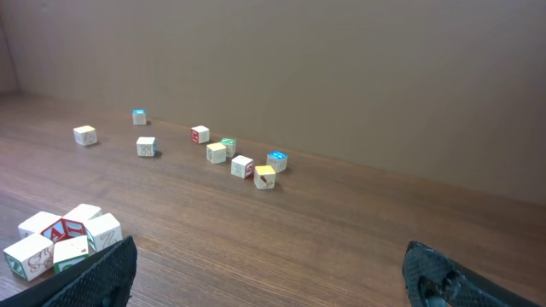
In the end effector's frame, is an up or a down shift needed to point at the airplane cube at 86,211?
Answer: Down
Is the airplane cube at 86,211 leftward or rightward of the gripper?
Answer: Left
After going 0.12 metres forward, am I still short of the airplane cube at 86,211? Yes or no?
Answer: Yes
